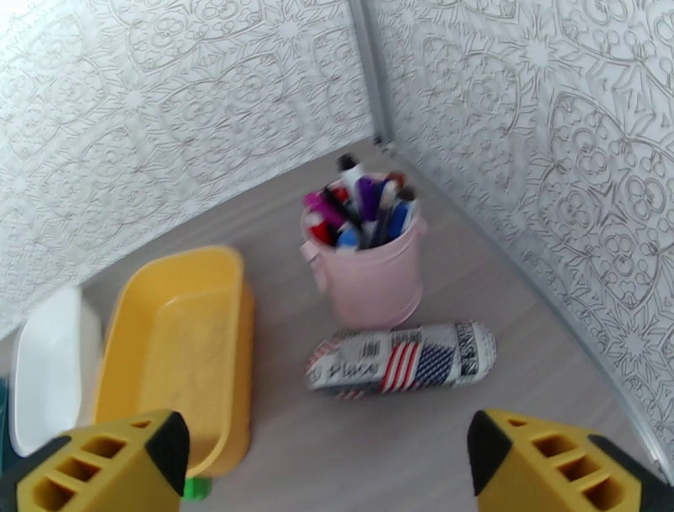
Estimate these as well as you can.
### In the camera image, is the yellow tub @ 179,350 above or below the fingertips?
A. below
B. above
B.

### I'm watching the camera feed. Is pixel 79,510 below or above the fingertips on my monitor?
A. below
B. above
A.

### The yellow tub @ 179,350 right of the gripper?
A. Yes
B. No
B.

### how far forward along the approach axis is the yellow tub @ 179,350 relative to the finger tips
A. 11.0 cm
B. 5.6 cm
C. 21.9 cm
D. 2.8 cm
C.

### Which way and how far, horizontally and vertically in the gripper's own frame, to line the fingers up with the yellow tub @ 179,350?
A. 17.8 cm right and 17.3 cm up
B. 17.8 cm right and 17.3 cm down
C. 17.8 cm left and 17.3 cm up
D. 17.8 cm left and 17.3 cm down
D.

